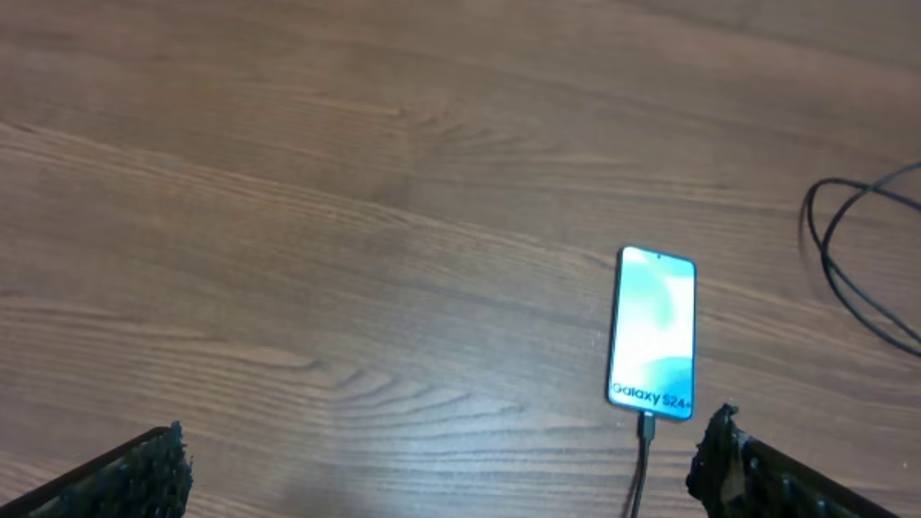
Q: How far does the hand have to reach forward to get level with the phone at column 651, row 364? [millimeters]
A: That'd be 299 millimeters.
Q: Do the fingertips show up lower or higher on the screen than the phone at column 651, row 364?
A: The fingertips are lower in the image.
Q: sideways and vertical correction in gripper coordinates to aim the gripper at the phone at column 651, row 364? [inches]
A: It's 7.9 inches to the right and 7.6 inches down in the gripper's frame.
